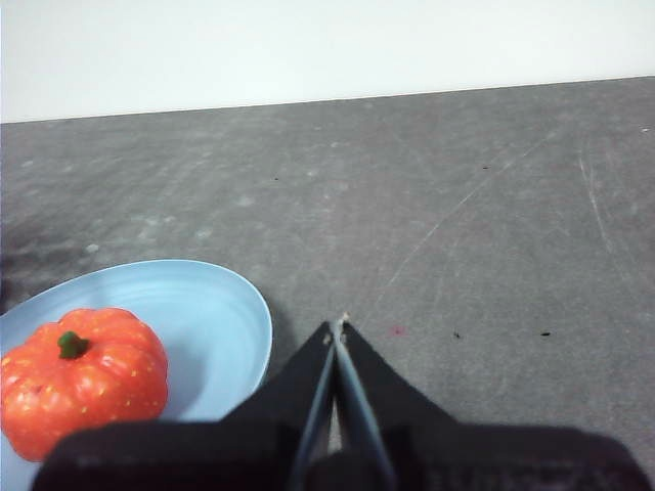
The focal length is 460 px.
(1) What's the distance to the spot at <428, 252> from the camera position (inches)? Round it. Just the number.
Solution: 14
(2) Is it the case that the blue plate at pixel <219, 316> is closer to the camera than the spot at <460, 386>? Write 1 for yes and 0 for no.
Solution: 0
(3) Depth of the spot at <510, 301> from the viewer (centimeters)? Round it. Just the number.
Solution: 31
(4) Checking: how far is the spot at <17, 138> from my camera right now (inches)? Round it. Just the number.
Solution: 29
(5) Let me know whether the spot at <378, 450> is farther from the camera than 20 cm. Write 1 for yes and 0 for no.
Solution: 0
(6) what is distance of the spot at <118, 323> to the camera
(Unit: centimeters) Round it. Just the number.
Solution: 24
